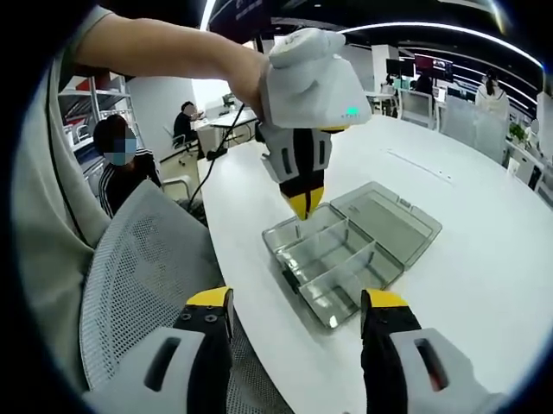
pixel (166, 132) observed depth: 326.1 cm
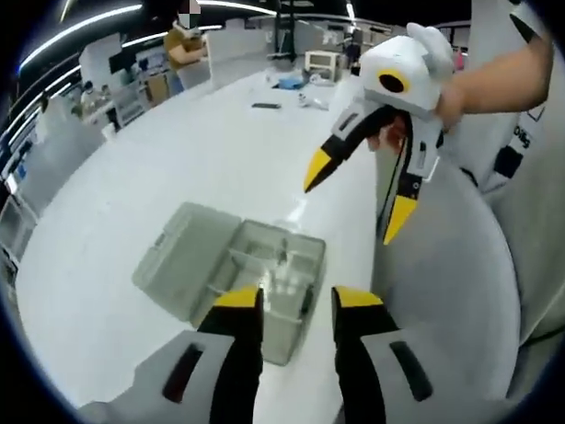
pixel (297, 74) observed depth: 105.2 cm
